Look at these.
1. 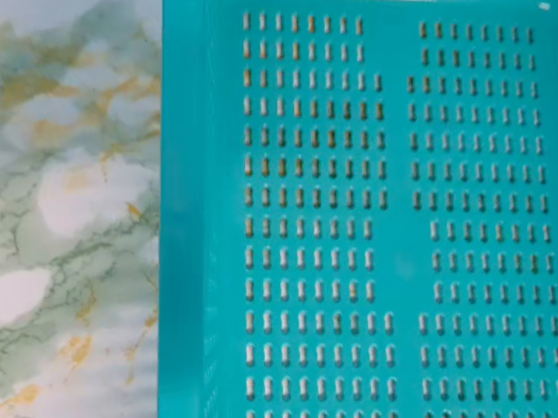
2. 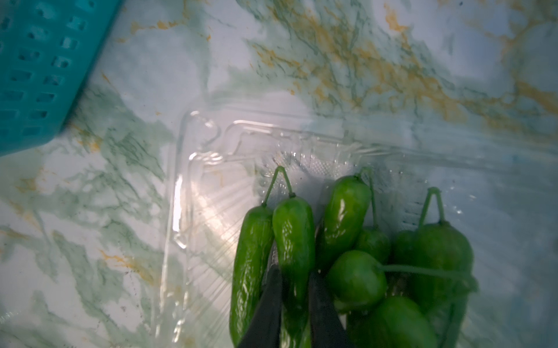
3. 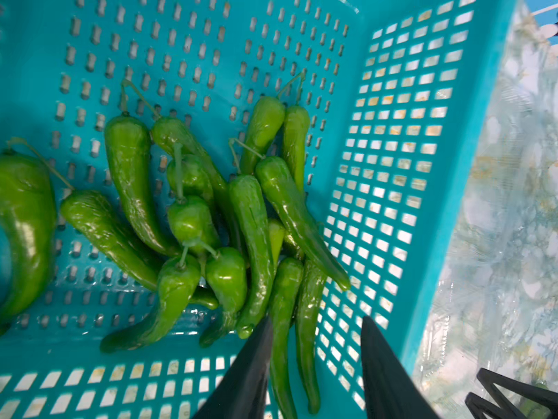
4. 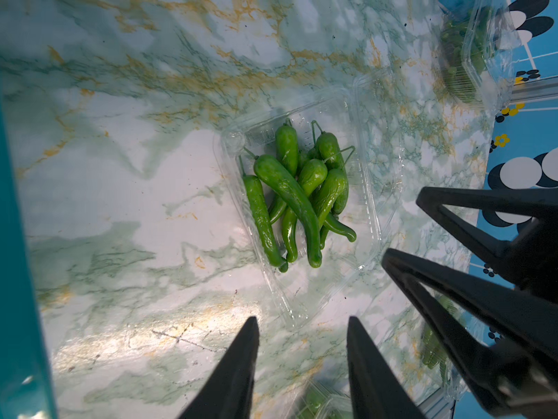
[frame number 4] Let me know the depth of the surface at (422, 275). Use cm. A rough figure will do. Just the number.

11

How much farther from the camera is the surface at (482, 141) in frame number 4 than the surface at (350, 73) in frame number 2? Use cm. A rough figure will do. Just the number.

41

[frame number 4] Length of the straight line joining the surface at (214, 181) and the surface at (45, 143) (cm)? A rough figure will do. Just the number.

10

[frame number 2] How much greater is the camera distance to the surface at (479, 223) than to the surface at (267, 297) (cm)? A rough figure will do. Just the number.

4

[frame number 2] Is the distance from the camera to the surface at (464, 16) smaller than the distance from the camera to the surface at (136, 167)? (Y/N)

Y

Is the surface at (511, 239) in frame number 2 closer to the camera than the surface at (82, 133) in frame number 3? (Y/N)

Y

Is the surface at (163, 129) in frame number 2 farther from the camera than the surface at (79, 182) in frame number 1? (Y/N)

N

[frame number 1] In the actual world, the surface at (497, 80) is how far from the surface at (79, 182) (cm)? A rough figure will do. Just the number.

24

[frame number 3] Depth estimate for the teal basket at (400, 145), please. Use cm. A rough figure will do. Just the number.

16

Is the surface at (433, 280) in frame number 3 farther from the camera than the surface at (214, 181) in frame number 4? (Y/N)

N

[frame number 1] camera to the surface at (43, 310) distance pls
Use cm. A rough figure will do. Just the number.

23

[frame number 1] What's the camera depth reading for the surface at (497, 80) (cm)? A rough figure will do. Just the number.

33

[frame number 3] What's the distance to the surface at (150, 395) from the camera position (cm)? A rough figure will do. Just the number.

17

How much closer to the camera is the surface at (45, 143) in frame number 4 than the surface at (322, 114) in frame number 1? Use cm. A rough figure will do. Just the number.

14

